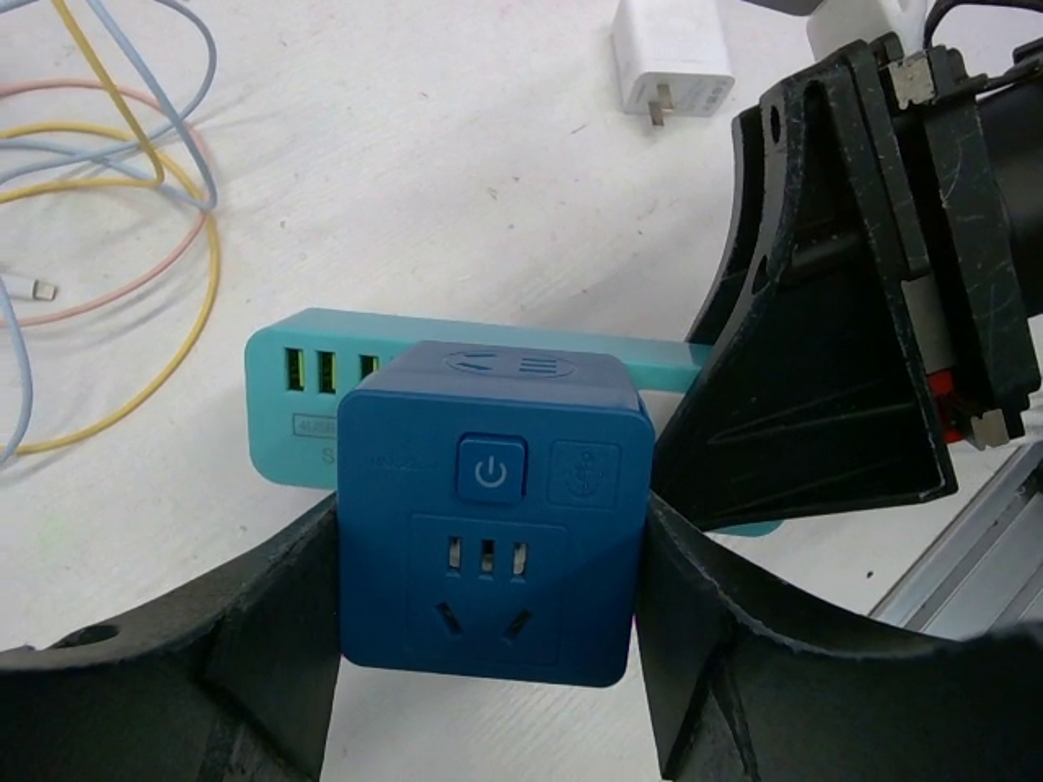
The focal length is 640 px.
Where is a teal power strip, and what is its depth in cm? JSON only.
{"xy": [316, 354], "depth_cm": 17.9}
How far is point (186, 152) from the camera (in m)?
0.297
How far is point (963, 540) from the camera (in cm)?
30.4
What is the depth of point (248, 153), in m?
0.302
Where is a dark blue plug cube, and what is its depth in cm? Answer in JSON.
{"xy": [494, 465], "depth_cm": 11.7}
